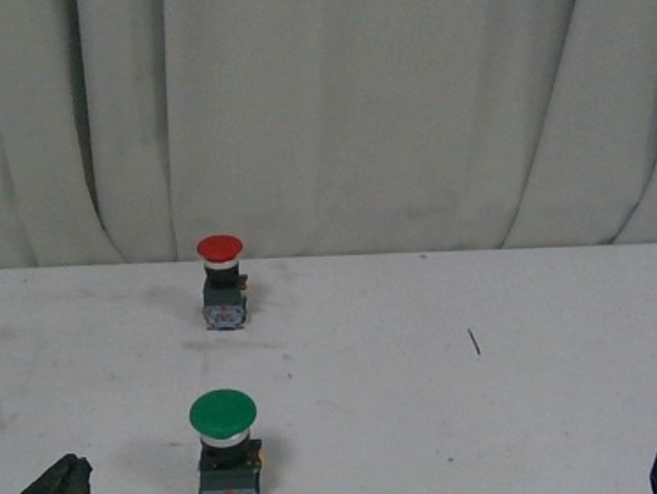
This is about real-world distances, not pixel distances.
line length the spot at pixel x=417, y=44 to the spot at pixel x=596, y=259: 11.4 in
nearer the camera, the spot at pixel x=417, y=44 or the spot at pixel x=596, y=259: the spot at pixel x=417, y=44
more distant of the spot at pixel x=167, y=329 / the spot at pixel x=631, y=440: the spot at pixel x=167, y=329
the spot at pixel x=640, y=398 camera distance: 20.6 in
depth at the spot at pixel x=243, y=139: 24.8 in
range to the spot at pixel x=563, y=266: 27.5 in
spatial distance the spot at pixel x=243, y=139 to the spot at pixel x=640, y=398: 15.2 in
